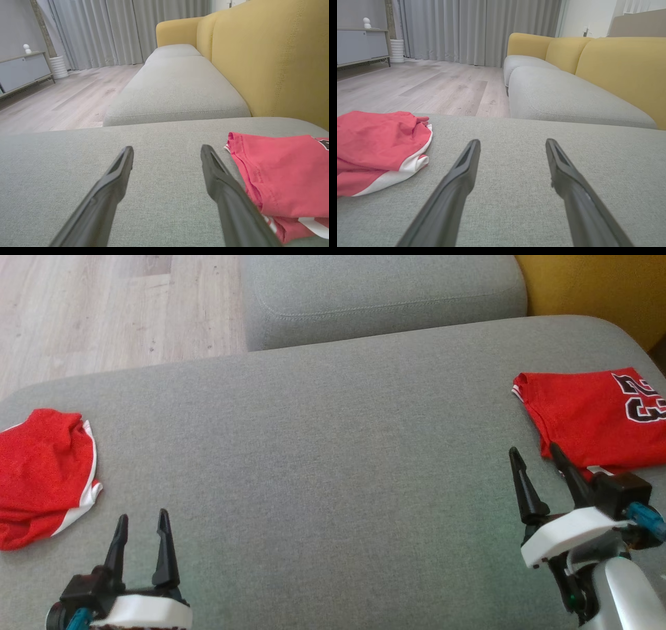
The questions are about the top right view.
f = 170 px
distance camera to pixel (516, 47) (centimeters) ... 267
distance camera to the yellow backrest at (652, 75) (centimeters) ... 74
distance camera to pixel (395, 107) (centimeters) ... 132
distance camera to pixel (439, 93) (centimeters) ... 170
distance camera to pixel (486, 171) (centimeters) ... 24
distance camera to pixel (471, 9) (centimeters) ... 317
